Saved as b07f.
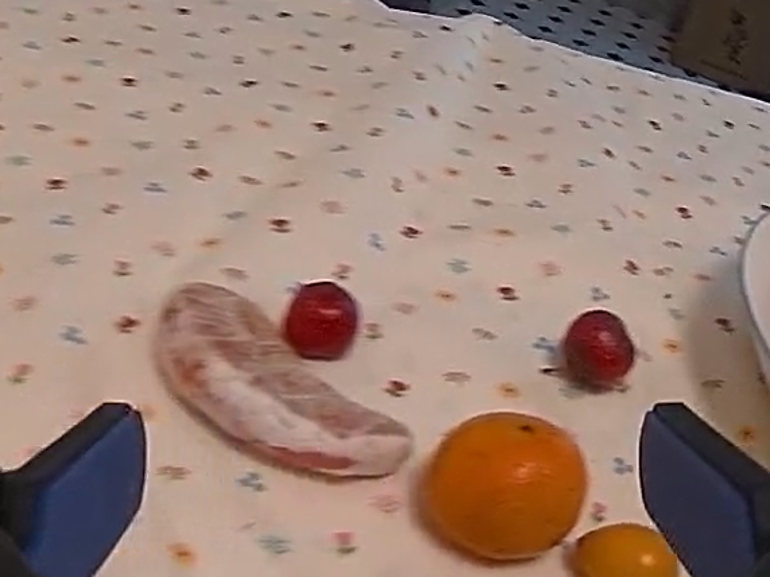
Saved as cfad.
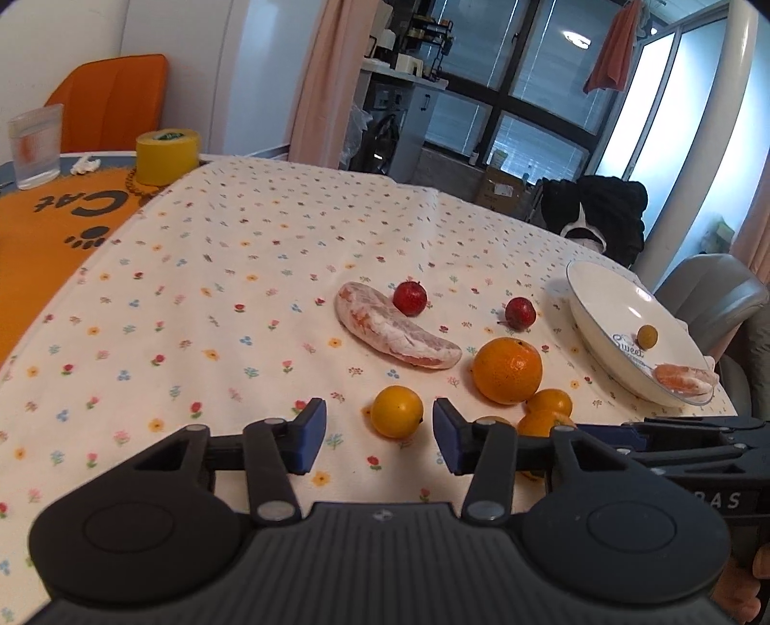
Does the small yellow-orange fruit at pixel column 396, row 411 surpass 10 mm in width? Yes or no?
Yes
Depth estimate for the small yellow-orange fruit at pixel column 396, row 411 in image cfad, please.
165 mm
